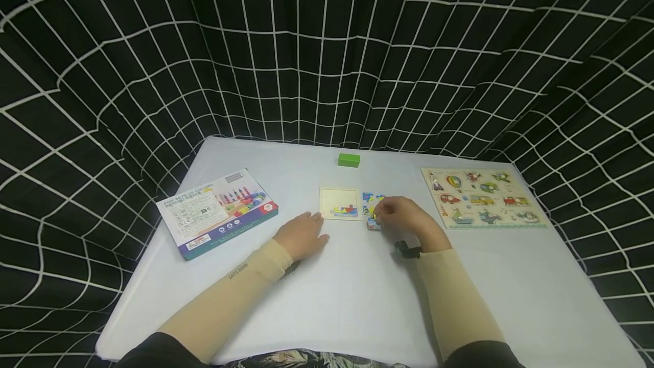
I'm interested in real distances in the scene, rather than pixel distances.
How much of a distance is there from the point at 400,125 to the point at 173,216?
637 mm

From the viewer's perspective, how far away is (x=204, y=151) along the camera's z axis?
0.702 m

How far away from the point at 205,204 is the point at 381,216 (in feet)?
1.352

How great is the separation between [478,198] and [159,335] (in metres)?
0.781

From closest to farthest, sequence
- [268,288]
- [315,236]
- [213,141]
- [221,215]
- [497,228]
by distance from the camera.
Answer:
1. [268,288]
2. [315,236]
3. [221,215]
4. [497,228]
5. [213,141]

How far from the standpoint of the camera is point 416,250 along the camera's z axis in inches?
19.03

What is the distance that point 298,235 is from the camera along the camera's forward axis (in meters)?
0.466

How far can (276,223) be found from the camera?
0.577 meters

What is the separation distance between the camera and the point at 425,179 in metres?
0.711

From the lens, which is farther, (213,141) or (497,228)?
(213,141)

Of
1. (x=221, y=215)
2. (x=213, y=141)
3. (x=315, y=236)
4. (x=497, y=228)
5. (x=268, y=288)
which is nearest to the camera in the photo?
(x=268, y=288)

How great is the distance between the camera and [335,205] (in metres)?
0.628

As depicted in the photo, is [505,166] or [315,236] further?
[505,166]

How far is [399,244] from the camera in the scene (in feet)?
1.702

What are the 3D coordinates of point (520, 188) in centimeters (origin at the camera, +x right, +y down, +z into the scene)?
(59.7, 1.5, 73.0)

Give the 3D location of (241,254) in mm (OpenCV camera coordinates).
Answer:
(-177, 175, 539)

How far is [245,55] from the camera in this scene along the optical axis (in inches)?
21.40

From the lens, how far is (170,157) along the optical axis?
669 millimetres

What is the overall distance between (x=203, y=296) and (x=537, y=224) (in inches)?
31.65

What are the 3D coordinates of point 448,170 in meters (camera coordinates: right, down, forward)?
(0.388, -0.044, 0.743)

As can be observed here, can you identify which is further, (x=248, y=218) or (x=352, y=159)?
(x=352, y=159)

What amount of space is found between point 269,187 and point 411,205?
34.8 centimetres

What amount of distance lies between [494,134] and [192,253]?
84.9cm
